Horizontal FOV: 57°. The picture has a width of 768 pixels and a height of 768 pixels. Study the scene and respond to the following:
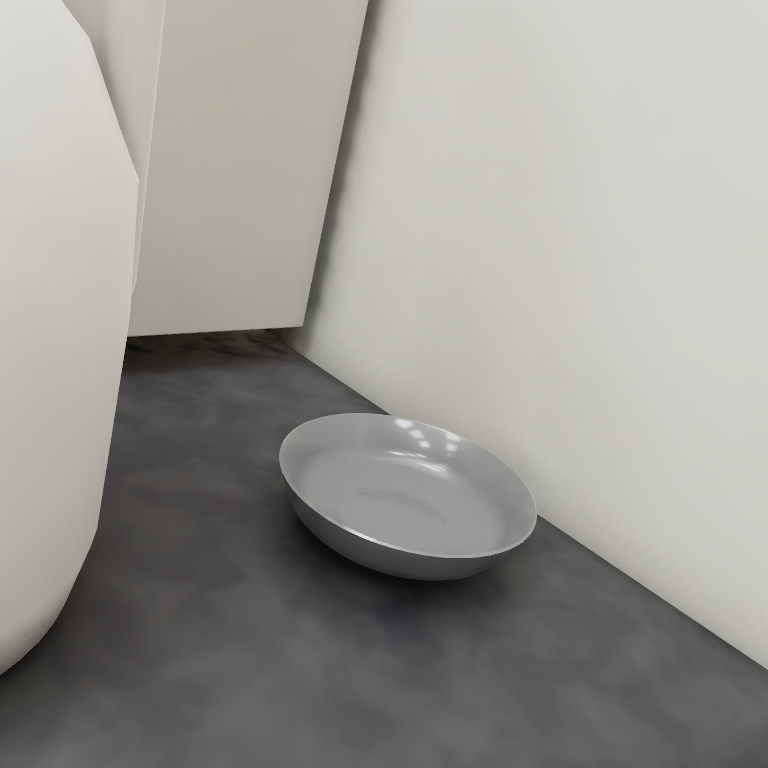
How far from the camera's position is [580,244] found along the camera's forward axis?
518 millimetres

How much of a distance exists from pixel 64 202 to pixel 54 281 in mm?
26

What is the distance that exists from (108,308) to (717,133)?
1.250ft

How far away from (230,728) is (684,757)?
0.773 ft

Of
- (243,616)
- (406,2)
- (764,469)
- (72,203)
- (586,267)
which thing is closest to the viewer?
(72,203)

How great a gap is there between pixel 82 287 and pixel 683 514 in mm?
409

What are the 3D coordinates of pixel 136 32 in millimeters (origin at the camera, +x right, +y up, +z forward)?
(-96, 136, 274)

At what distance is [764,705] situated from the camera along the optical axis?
42.2 centimetres

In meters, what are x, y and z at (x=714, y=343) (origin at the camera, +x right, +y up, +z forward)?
(0.214, 0.026, 0.457)

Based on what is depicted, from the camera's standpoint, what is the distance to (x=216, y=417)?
23.32 inches

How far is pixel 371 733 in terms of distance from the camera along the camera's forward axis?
1.108 feet

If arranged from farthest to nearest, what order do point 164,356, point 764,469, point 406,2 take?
1. point 164,356
2. point 406,2
3. point 764,469

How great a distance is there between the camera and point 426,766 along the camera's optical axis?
12.92 inches

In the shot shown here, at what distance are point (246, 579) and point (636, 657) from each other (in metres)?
0.243

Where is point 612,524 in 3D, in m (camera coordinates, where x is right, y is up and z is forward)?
(0.169, -0.104, 0.523)

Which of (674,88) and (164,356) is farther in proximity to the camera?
(164,356)

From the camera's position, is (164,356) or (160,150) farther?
(164,356)

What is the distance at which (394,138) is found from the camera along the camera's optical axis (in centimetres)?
64.0

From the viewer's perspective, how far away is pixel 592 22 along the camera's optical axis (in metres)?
0.494

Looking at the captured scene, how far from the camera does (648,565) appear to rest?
0.506 m

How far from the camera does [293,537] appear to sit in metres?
0.465

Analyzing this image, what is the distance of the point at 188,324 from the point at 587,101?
37.7 cm

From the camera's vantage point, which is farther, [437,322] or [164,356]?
[164,356]
